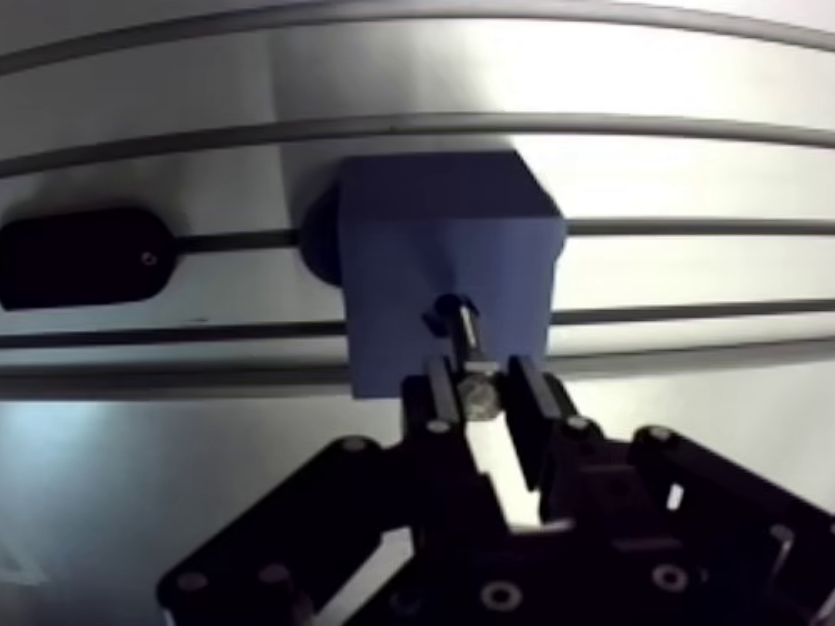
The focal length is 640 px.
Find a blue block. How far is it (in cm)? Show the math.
Position in the image: (447, 250)
Edge pixels: (337, 286), (565, 229)
Size in the image = sqrt((565 - 337)^2 + (286 - 229)^2) = 235 px
Actual size ≈ 8.1 cm
Distance = focal length * actual size / size in the image = 640 * 8.1 / 235 = 22.1 cm
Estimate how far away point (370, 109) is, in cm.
25.4
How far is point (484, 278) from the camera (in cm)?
21.8
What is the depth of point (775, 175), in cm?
26.3
